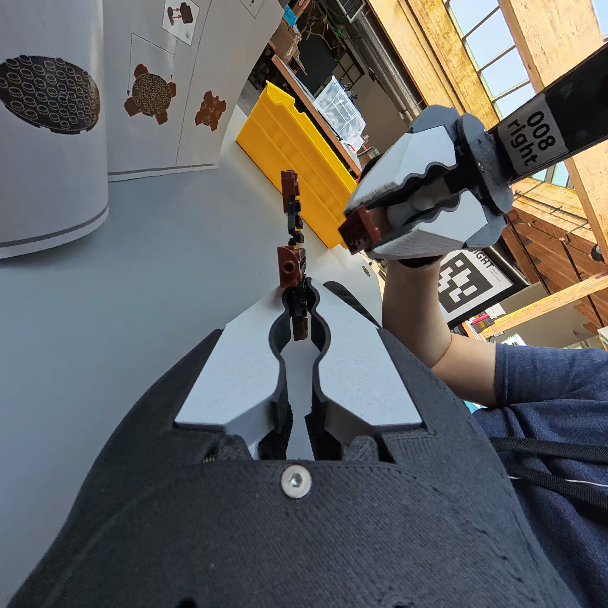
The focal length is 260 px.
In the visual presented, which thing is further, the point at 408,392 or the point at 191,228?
the point at 191,228

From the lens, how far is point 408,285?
0.31 meters

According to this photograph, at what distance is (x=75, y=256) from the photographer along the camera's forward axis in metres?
0.15

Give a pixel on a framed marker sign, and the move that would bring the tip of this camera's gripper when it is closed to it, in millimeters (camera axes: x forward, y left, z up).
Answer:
(467, 286), offset (688, -538, 44)

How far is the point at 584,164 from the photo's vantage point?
3333 millimetres

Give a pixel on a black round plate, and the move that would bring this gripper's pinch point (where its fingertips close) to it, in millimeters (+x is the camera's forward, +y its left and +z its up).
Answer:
(294,213), offset (-37, 4, 26)

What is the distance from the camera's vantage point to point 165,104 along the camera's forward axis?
0.21m

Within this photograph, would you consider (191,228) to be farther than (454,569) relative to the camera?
Yes

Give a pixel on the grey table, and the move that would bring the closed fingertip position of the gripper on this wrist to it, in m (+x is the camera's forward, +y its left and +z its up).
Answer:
(131, 280), offset (0.019, 0.115, 0.002)

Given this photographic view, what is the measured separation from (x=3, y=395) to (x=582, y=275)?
735.8cm

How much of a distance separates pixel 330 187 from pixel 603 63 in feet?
1.17

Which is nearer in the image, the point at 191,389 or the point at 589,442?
the point at 191,389

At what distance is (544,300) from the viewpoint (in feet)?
13.88

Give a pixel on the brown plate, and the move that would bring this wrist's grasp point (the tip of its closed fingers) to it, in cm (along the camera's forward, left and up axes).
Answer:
(360, 230), offset (-4.2, -2.5, 1.8)

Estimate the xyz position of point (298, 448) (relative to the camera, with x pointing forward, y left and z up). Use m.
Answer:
(0.202, 0.004, -0.115)

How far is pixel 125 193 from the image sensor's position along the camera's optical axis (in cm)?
20.6

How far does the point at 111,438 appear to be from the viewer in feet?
0.20

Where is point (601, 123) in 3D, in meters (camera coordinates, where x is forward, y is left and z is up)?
(0.141, -0.165, 0.100)

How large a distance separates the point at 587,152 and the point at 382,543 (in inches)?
210.92

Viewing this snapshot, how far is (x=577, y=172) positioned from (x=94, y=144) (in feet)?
17.21

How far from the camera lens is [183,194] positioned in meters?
0.26
